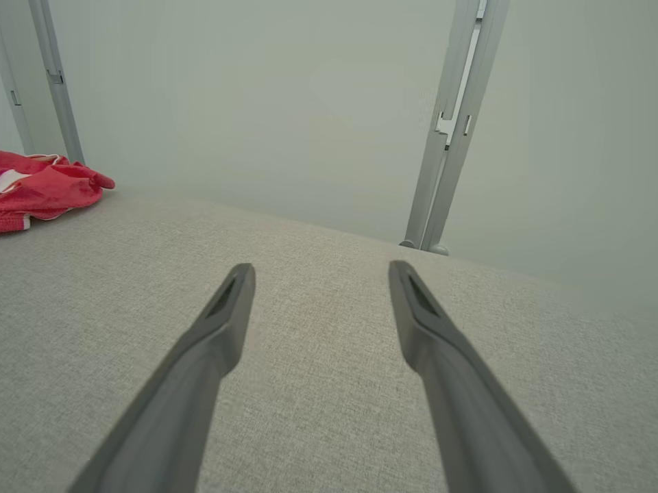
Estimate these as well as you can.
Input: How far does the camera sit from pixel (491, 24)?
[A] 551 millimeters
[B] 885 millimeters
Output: A
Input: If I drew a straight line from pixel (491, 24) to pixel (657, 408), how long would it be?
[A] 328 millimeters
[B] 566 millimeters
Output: B
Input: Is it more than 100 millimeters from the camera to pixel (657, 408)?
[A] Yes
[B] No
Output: A
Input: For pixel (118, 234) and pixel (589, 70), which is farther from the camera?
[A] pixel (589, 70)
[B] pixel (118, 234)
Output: A
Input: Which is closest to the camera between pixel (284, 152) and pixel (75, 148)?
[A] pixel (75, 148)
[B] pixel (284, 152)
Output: B
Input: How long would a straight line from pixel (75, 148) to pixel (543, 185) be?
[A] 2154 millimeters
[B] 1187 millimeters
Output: B
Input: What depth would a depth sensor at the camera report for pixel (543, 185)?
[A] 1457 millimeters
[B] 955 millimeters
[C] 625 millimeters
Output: C
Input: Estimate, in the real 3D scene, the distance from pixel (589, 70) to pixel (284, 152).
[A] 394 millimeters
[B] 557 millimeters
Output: B
